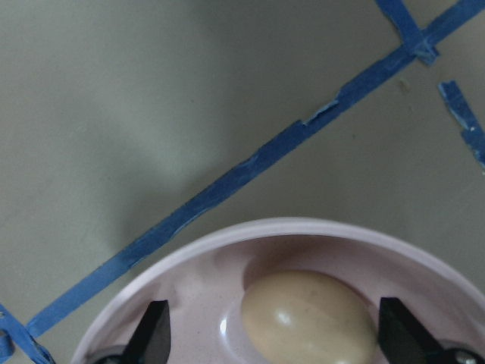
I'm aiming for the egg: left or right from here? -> From what I can see, right.
